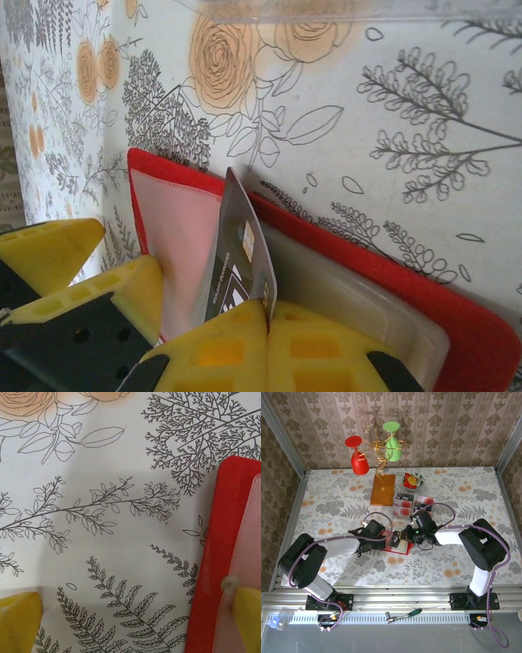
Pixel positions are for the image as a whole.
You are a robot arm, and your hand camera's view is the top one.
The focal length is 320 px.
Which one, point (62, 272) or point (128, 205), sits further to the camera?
point (62, 272)

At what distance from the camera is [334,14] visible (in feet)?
0.267

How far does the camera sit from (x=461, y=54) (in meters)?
0.063

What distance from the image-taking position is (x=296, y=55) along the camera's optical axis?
9.2cm

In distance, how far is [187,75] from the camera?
0.131 m

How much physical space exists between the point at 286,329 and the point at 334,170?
43 mm

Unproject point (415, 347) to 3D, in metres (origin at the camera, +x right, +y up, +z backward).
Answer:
(0.035, -0.035, -0.072)

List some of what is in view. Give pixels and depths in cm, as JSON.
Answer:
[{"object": "flat bright-red rectangular card holder", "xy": [457, 314], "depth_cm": 6.9}, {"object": "thin rectangular credit card", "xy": [241, 254], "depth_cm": 11.1}, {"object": "opened red card holder", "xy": [465, 327], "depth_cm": 6.8}]

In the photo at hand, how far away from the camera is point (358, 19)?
0.077 metres

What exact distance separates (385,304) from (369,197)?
0.087 ft

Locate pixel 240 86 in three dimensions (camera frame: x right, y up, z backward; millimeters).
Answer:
(-8, 38, -110)

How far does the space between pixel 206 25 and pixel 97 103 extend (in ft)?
0.408

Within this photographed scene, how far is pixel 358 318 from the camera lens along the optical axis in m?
0.083

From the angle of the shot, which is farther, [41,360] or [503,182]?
[41,360]

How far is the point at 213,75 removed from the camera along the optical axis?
119mm

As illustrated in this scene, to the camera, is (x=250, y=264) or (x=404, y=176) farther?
(x=250, y=264)

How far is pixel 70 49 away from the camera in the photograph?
231 mm

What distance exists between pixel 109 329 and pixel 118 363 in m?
0.017
